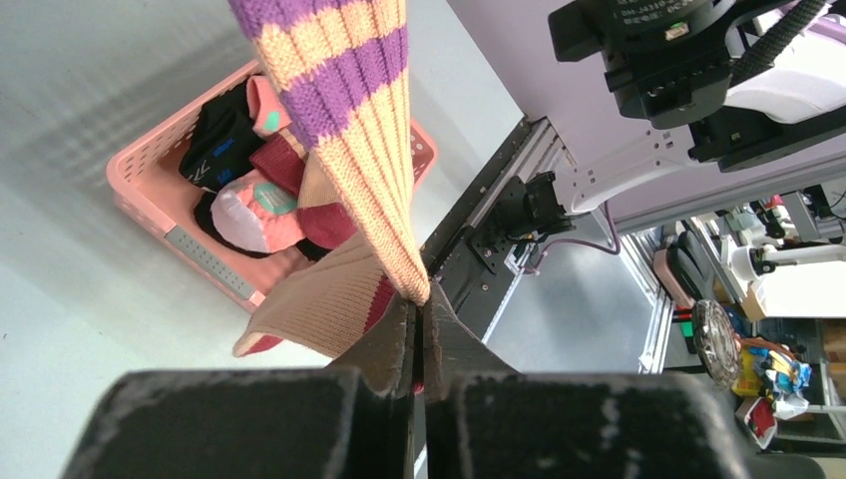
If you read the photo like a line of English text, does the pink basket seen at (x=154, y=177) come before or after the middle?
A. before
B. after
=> A
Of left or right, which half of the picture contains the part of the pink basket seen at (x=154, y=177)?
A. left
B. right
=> A
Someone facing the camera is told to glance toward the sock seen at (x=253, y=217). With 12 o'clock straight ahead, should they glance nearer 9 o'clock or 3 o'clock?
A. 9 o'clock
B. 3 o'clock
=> B
